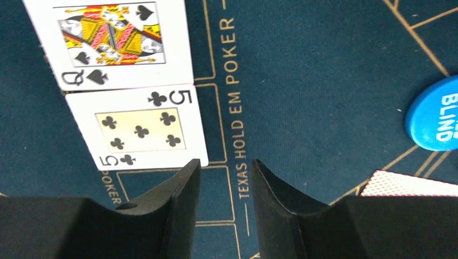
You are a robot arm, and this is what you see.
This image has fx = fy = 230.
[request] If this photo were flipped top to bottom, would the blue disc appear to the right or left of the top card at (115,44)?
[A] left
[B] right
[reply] B
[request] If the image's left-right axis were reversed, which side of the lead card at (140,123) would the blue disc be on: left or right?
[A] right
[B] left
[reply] B
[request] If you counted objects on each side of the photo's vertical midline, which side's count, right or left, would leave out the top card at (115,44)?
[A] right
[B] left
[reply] A
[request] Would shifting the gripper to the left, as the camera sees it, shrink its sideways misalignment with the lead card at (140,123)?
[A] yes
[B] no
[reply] A
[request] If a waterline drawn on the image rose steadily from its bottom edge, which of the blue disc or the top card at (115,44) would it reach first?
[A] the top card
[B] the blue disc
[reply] B
